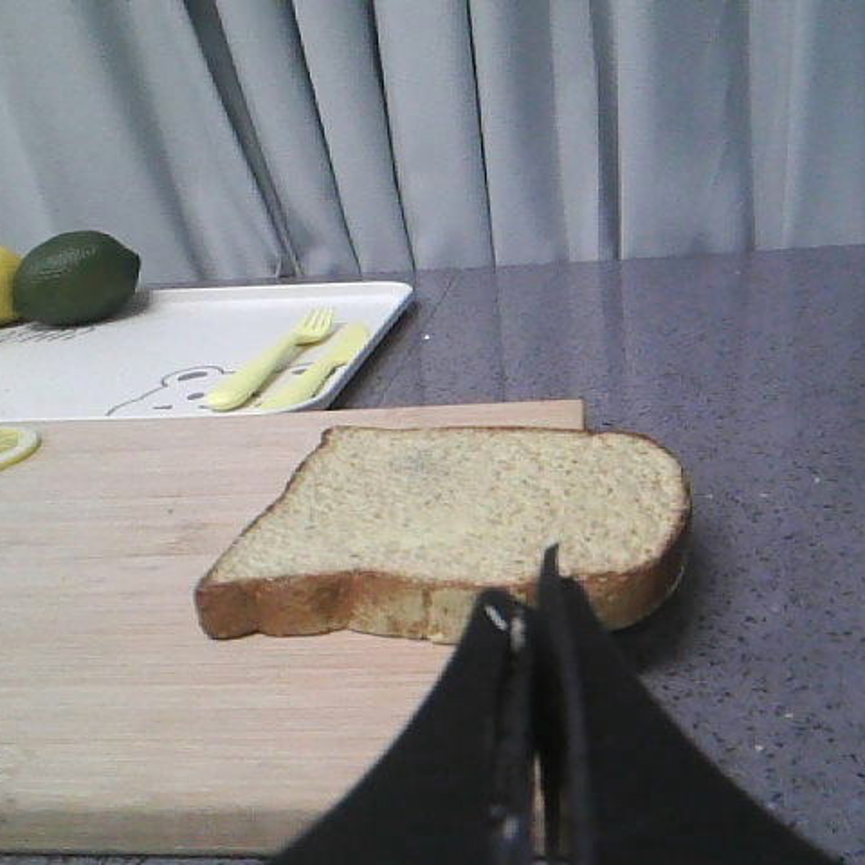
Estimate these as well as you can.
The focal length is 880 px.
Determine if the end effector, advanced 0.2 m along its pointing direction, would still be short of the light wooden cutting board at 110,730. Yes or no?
no
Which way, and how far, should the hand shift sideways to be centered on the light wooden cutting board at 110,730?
Roughly 4.2 in to the left.
